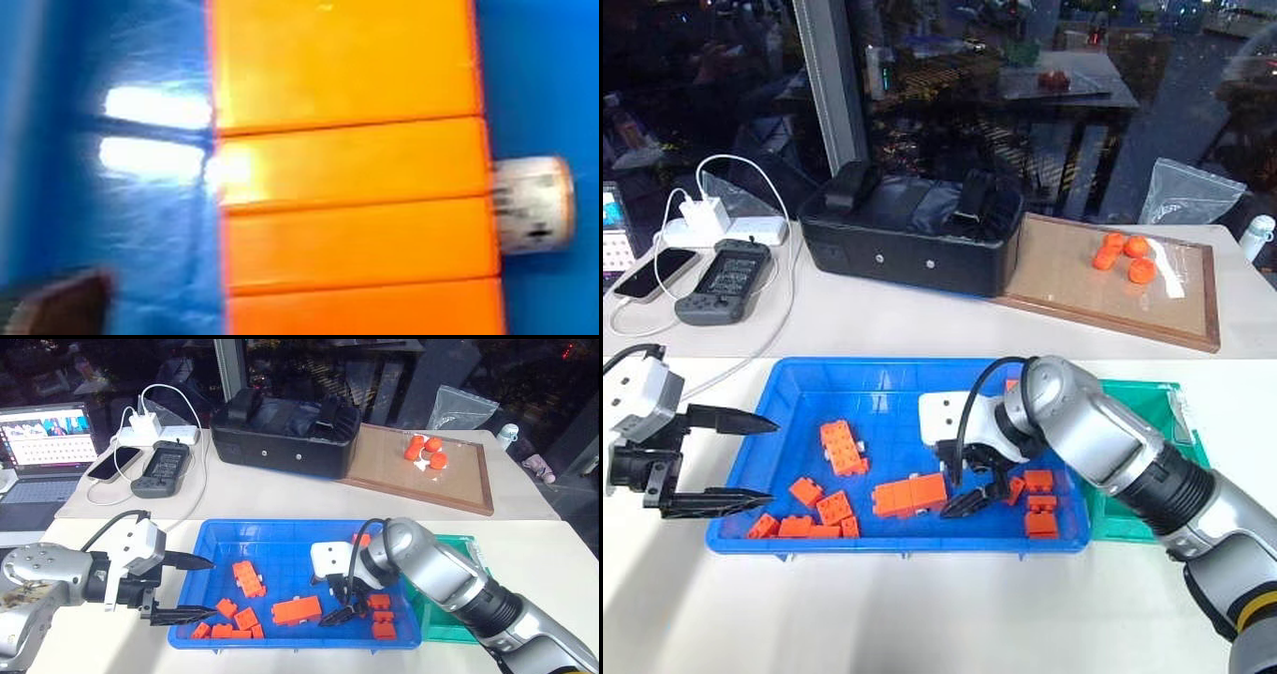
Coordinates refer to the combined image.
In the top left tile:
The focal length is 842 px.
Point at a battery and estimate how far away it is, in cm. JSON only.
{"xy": [534, 204], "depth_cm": 10.6}
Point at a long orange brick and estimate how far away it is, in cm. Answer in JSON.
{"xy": [349, 134], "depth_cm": 9.3}
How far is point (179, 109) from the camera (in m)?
0.120
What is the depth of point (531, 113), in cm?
12.0
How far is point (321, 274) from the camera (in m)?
0.091
